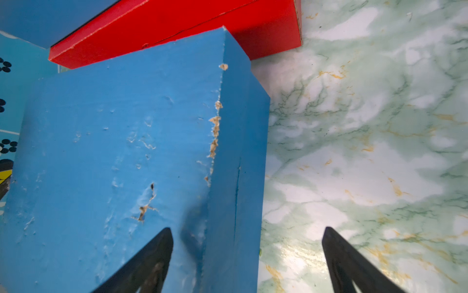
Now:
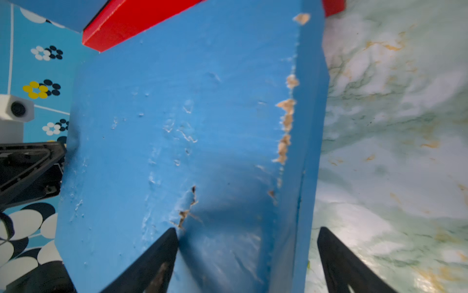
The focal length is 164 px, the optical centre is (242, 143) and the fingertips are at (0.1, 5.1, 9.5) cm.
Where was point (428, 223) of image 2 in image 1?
[372, 210]
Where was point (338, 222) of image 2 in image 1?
[308, 219]
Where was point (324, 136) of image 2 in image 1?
[292, 146]
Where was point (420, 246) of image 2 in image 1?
[369, 230]
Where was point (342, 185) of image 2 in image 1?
[309, 186]
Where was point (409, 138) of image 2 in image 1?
[353, 145]
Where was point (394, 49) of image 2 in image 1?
[338, 78]
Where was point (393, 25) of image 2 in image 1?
[336, 60]
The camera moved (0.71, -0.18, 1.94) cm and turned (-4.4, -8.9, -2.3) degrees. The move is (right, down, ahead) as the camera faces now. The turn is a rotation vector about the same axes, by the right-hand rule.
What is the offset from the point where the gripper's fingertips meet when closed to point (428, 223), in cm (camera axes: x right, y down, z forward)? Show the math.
In image 1: (372, 210)
Lens distortion: small
With the camera's turn undone = (372, 210) rotated by (4.4, 8.9, 2.3) degrees = (411, 211)
Disparity in x = 411 - 428 = -17 px
Pixels from centre = 411 - 242 = 169 px
Depth = (focal length * move right - pixels from centre * move ahead) / disparity = (164 * 0.71 - 169 * 1.94) / (-17) = (116.44 - 327.86) / (-17) = -211.42 / (-17) = 12.4 cm
Right of the camera ~ 14.1 cm
Down from the camera ~ 5.8 cm
From the fingertips = (right, down, depth) - fingertips = (14.1, 5.8, 12.4) - (0.1, 5.1, 9.5) = (14.0, 0.7, 2.9) cm
Between the fingers? no
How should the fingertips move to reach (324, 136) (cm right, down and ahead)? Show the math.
In image 1: (292, 146)
Lens distortion: small
With the camera's turn undone = (292, 146) rotated by (4.4, 8.9, 2.3) degrees = (322, 136)
Disparity in x = 322 - 324 = -2 px, too small to triangulate
Depth ~ 16.4 cm
Right of the camera = (x - centre x) * depth / focal length = (324 - 242) * 16.4 / 164 = 8.2 cm
Down from the camera = (y - centre y) * depth / focal length = (136 - 143) * 16.4 / 164 = -0.7 cm
From the fingertips = (right, down, depth) - fingertips = (8.2, -0.7, 16.4) - (0.1, 5.1, 9.5) = (8.1, -5.8, 6.9) cm
Between the fingers? no
